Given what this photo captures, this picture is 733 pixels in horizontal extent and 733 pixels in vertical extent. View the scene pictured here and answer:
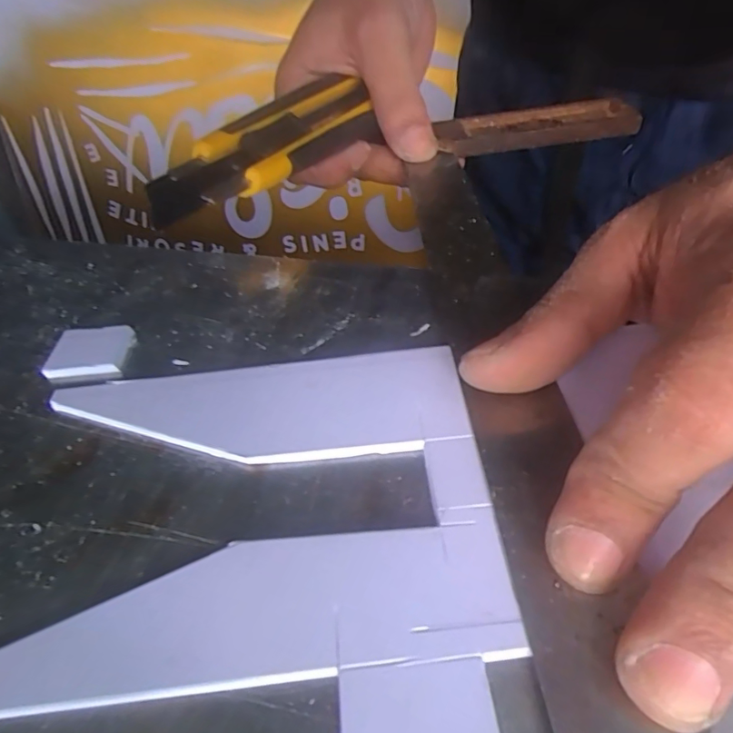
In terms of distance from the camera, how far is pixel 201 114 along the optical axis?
2.612ft

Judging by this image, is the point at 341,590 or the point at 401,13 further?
the point at 401,13

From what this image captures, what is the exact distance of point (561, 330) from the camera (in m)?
0.127

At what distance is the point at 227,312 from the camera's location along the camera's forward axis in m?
0.178

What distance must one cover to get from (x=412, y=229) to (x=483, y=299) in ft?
2.324

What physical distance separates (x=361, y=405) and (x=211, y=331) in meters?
0.063

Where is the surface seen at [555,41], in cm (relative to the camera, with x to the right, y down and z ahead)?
(14.8, -25.5, 40.0)

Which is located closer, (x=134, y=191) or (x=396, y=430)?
(x=396, y=430)

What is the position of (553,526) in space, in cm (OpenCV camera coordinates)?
(3.8, 3.2, 10.4)

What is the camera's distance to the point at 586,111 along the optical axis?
0.250 m

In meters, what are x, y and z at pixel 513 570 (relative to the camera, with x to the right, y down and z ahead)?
(0.031, 0.043, 0.107)

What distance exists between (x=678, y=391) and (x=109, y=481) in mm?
132

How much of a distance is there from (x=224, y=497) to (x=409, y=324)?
0.252ft

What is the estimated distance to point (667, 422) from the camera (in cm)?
8.6

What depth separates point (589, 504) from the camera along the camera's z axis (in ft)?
0.329

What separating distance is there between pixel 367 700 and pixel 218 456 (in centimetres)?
6.9

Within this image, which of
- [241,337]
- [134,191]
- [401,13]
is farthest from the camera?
[134,191]

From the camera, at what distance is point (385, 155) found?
0.240m

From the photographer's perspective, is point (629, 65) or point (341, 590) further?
point (629, 65)

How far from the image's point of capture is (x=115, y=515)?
5.09 inches

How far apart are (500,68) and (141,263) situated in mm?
365

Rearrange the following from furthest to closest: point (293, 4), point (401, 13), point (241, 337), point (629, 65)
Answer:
point (293, 4) > point (629, 65) > point (401, 13) > point (241, 337)

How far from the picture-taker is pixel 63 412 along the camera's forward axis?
0.151 meters
